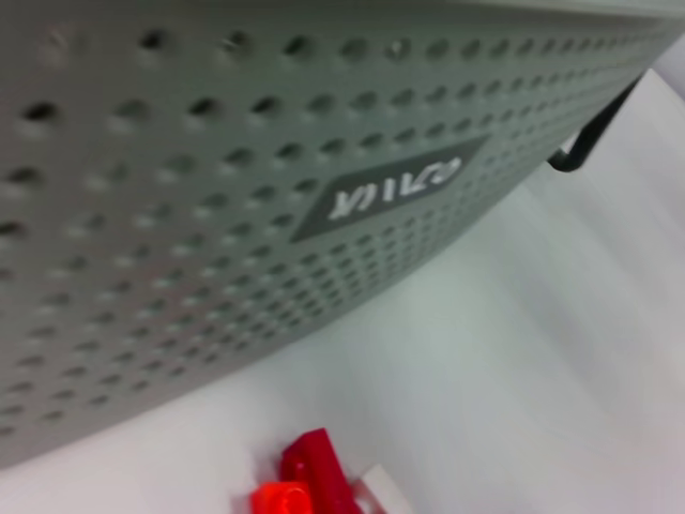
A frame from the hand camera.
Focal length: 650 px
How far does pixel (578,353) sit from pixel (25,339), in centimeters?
28.1cm.
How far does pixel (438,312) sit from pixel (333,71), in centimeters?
20.9cm.
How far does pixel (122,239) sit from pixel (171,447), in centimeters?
11.3cm.
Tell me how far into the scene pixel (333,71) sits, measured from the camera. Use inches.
3.7in.
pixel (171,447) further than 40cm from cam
No.
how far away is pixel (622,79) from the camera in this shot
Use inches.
8.7in.
